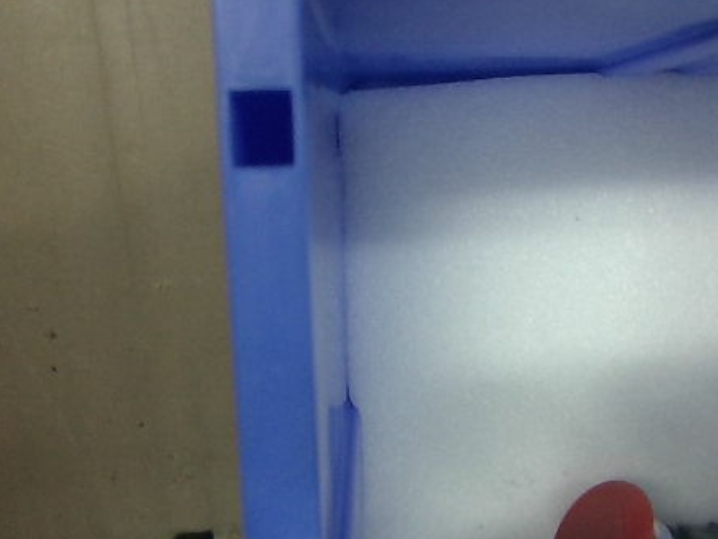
Input: depth of the spot at pixel (x=156, y=23)
Give it in inches.
Output: around 8.6 in
Input: depth of the spot at pixel (x=306, y=408)
Give it in inches.
Output: around 4.5 in
Input: depth of the spot at pixel (x=151, y=112)
Give it in inches.
Output: around 8.7 in
Input: depth of the spot at pixel (x=31, y=468)
Give it in inches.
Output: around 9.4 in
Input: depth of the spot at pixel (x=50, y=148)
Give it in inches.
Output: around 8.8 in
